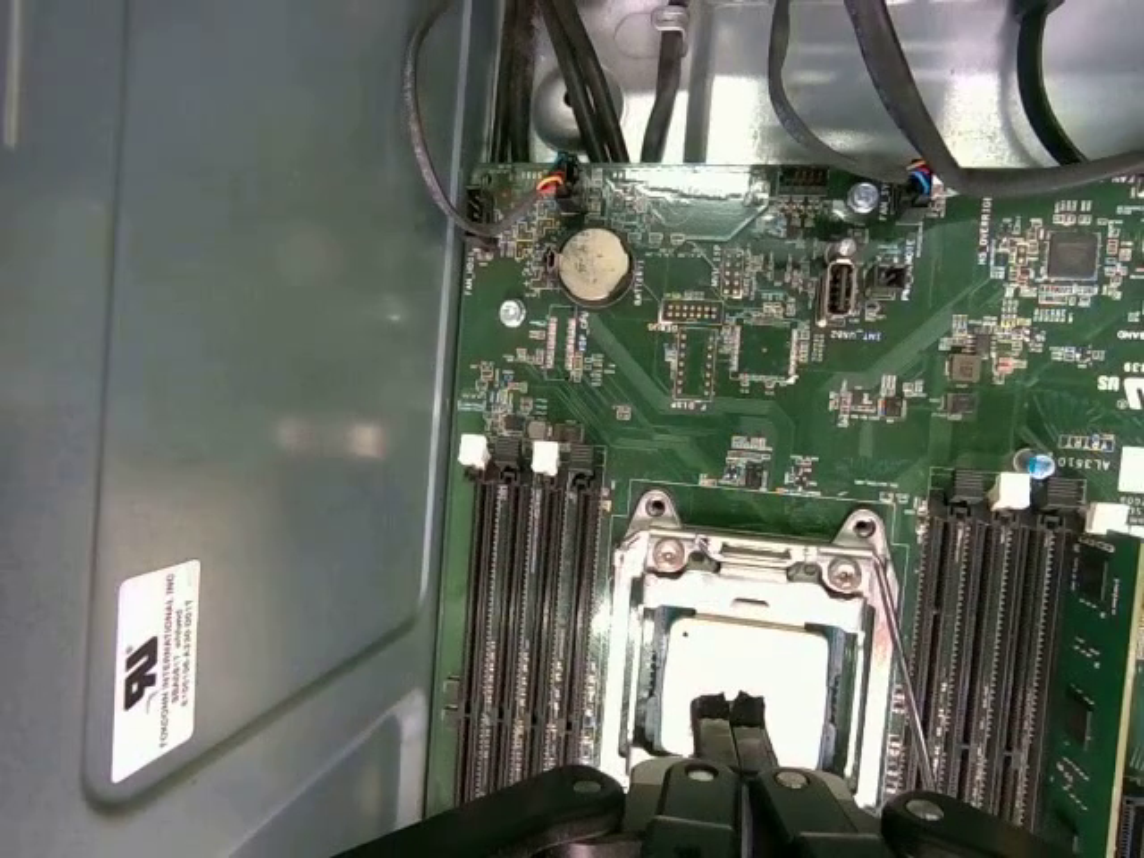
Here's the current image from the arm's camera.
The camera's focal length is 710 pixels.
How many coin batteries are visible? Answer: There is one coin battery.
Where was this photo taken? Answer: Inside an open computer case
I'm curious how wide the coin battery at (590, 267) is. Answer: Somewhere near 0.8 inches.
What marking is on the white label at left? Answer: Black printed text and a logo
